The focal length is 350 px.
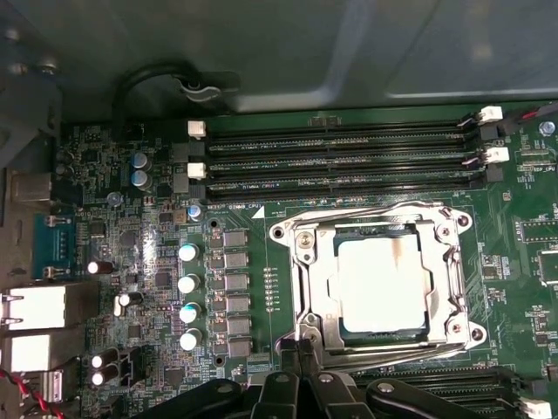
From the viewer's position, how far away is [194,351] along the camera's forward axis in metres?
0.166

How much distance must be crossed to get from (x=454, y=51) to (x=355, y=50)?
1.63 inches

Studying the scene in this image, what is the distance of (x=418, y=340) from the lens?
6.43 inches

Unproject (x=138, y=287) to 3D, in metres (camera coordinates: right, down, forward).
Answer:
(-0.070, 0.036, 0.169)

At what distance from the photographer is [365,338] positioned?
16.5 centimetres

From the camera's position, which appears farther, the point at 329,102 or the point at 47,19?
the point at 329,102

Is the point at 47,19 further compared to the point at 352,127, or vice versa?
the point at 352,127

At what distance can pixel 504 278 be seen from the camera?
0.565ft

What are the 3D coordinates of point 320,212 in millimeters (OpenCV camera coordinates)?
(21, -1, 174)

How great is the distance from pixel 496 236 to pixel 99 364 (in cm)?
20.1

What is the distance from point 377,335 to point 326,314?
0.028 metres

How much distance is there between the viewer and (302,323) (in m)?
0.165

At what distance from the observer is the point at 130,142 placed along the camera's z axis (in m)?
0.179

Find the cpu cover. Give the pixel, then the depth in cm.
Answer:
[306,287], 16.6 cm

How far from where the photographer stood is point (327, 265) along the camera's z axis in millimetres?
165

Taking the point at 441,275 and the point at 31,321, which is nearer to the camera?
the point at 31,321

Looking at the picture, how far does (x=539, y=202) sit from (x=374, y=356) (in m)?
0.117

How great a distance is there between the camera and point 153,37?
12.3 centimetres
